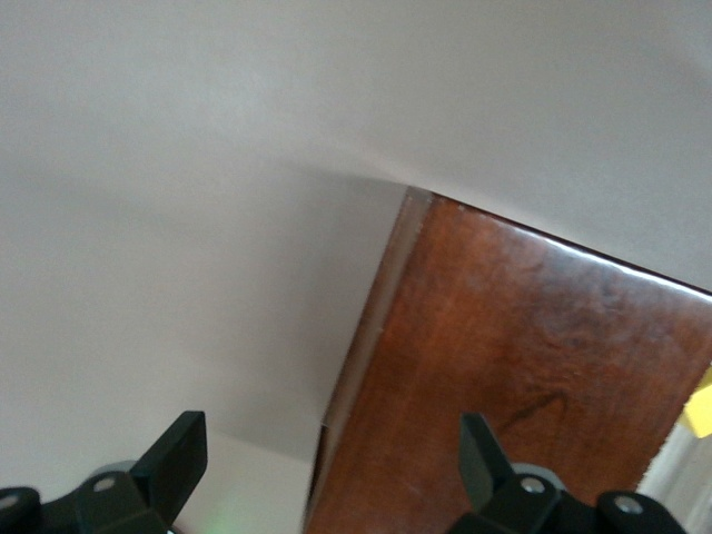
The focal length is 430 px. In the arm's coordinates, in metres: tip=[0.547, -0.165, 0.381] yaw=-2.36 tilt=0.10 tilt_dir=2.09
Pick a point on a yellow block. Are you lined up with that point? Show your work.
Yellow block: pixel (695, 417)
Where the gripper would land: (359, 265)
Error right in the picture ≈ 0.314 m
Error up in the picture ≈ -0.120 m
Picture right, in the arm's axes = (cos(yaw), sin(yaw)) = (cos(-2.36), sin(-2.36)) = (-0.710, -0.704)
Picture up, in the arm's axes = (-sin(yaw), cos(yaw)) = (0.704, -0.710)
Move = error right × picture right + error up × picture up = 0.314 × (-0.710, -0.704) + (-0.120) × (0.704, -0.710) = (-0.307, -0.136) m
Target = tip + move = (0.547, -0.165) + (-0.307, -0.136) = (0.240, -0.301) m
Distance to move = √((-0.307)² + (-0.136)²) = 0.336 m
Lined up (within 0.02 m)? 0.336 ≥ 0.02, so no
